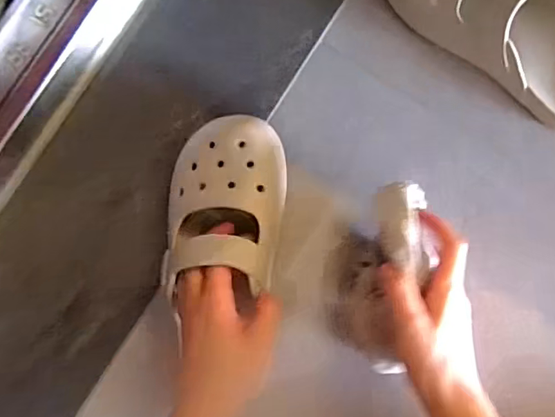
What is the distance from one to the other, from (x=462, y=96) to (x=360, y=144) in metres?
0.111

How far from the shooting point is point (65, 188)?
1.705 ft

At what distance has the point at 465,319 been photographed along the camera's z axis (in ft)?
1.275

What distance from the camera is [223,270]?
414mm

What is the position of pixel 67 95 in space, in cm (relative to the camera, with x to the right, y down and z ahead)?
(-19.7, -11.1, 51.2)

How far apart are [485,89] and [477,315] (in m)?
0.221

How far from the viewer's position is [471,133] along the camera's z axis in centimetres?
46.9

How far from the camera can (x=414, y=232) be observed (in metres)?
0.395

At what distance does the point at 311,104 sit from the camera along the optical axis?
0.498m

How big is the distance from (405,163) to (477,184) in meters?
0.073

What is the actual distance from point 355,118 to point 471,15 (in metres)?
0.146

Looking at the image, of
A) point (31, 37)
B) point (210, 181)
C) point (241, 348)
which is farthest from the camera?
point (31, 37)

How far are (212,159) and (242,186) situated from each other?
0.125 feet

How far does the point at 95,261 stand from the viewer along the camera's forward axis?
52.2 centimetres

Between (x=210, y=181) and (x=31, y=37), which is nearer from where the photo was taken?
(x=210, y=181)

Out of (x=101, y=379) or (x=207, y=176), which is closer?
(x=207, y=176)

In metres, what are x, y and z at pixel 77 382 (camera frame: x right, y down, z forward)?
(-0.185, 0.163, 0.526)

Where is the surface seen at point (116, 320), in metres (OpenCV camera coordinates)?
(-0.150, 0.106, 0.524)

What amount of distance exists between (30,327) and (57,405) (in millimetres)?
79

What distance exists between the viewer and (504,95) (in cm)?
45.7

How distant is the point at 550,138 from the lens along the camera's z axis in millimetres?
455

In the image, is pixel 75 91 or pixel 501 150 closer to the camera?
pixel 501 150

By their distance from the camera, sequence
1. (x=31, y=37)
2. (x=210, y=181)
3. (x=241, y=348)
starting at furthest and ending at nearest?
1. (x=31, y=37)
2. (x=210, y=181)
3. (x=241, y=348)
